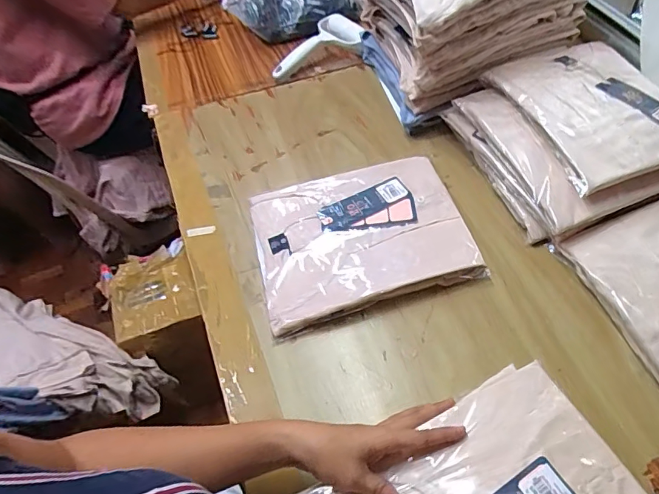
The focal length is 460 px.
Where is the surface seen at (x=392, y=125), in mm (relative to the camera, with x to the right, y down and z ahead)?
(104, -190, 723)

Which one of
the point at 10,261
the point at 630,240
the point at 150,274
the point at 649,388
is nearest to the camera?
the point at 649,388

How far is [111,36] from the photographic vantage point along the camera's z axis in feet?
3.37

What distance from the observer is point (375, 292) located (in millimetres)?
516

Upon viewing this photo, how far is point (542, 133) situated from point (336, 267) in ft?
1.04

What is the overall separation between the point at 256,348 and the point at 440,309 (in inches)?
8.19

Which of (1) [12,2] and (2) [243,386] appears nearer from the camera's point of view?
(2) [243,386]

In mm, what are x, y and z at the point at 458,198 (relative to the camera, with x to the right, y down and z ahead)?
(180, -67, 615)

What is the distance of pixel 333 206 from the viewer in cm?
60.5

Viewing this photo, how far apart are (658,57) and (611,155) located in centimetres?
21.7

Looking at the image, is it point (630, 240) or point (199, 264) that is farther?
point (199, 264)

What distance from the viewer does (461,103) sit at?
628mm

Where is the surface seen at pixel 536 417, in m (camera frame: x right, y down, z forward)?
(0.187, 0.154, 0.386)

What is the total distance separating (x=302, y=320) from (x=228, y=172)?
0.28 metres

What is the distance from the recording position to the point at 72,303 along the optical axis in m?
1.75

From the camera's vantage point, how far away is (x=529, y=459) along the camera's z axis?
363 millimetres

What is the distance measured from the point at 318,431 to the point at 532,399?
197mm

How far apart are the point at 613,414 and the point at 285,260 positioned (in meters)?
0.40

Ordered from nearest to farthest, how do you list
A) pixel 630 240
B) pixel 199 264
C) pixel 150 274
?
pixel 630 240, pixel 199 264, pixel 150 274

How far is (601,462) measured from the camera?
352 millimetres

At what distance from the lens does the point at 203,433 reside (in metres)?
0.40

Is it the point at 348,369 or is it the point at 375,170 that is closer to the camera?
the point at 348,369

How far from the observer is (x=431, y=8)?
56.6 centimetres
